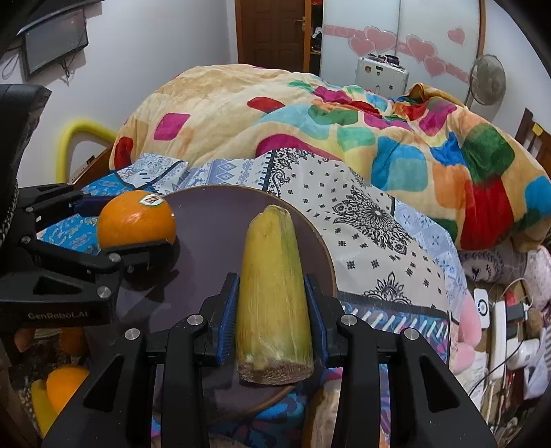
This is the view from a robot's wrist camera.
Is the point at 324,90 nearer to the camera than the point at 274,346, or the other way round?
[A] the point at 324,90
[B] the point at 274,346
[B]
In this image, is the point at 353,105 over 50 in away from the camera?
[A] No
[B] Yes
[A]
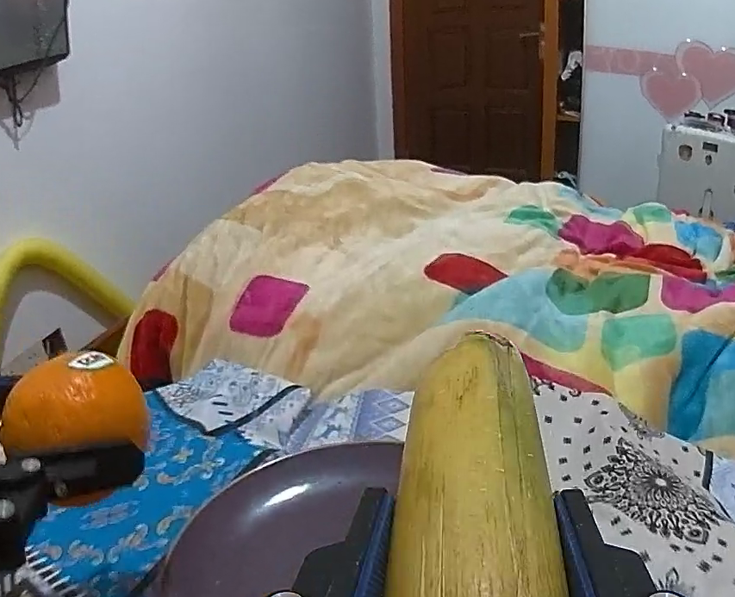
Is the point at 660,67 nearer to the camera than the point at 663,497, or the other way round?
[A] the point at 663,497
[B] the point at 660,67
[A]
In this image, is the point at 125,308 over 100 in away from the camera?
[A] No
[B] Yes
[A]
